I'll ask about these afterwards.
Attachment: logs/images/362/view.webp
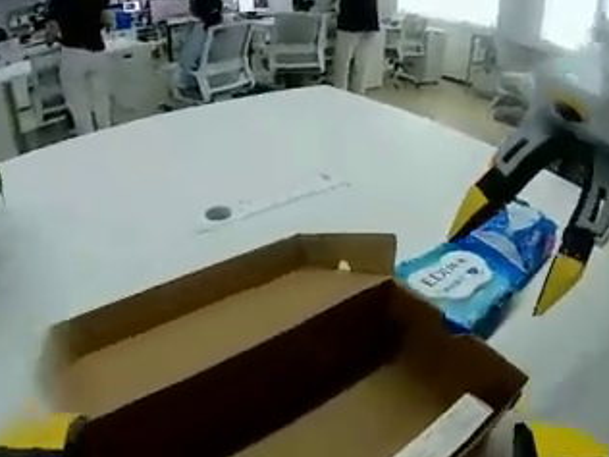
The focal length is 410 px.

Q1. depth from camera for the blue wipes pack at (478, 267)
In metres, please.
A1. 0.441

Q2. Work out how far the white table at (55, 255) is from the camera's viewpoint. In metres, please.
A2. 0.510

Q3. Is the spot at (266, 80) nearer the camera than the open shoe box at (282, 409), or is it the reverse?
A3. open shoe box at (282, 409)

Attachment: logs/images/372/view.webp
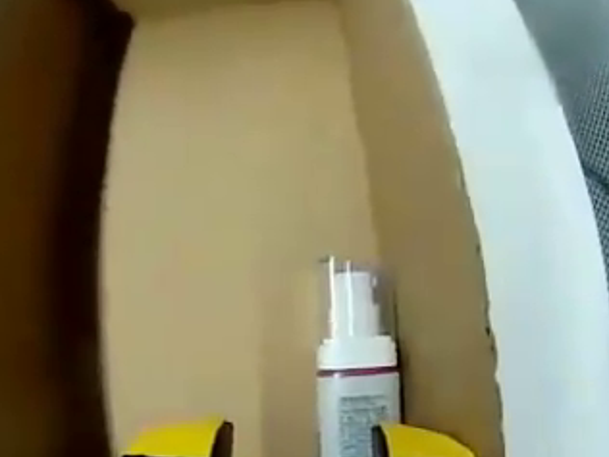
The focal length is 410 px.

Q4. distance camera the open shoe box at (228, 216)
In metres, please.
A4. 0.175

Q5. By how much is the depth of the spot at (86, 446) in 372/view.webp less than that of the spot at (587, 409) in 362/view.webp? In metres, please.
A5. 0.169

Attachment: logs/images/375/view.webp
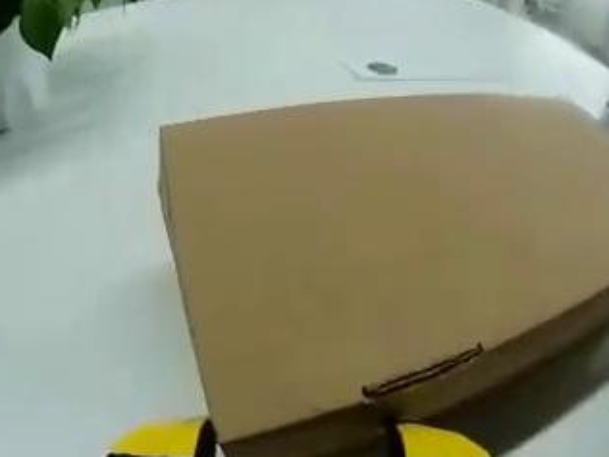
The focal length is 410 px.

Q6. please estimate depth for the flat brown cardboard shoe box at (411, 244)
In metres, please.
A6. 0.138

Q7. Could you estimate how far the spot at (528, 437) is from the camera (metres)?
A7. 0.172

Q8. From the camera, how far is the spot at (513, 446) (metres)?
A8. 0.168

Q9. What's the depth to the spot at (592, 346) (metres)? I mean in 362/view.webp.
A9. 0.385

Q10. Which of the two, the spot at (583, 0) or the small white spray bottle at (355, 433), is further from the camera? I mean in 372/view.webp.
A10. spot at (583, 0)

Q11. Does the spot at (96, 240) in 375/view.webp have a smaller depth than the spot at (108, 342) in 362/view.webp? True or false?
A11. true

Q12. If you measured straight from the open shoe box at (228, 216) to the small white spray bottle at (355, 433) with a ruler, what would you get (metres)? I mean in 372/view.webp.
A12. 0.103

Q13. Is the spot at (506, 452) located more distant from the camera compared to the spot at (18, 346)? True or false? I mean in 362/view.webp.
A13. false

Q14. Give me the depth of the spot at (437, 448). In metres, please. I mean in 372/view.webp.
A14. 0.087

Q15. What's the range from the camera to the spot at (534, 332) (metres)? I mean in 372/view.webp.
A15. 0.160

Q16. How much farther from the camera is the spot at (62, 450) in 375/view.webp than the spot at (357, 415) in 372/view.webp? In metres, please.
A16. 0.033

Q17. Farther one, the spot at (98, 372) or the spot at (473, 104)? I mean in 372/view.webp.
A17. spot at (473, 104)

